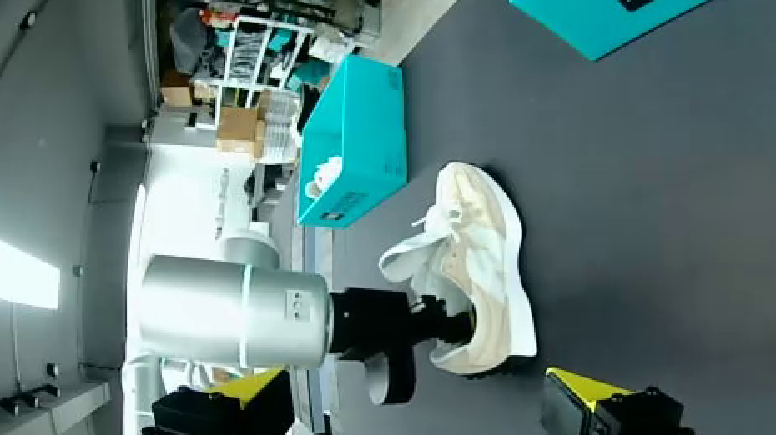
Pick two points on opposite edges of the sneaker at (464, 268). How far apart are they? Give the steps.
Real size ≈ 20.6 cm
Edge pixels: (430, 209), (513, 354)
Apparent size = √((513 - 430)² + (354 - 209)²) = 167 px
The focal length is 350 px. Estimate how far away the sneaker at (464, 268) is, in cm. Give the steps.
Distance from the camera = focal length × real size / apparent size = 350 × 20.6 / 167 = 43.2 cm
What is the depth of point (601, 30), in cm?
27.9
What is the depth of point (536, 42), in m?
0.407
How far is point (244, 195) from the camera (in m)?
4.460
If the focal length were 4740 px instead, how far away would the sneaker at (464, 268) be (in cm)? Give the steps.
Distance from the camera = focal length × real size / apparent size = 4740 × 20.6 / 167 = 584.7 cm
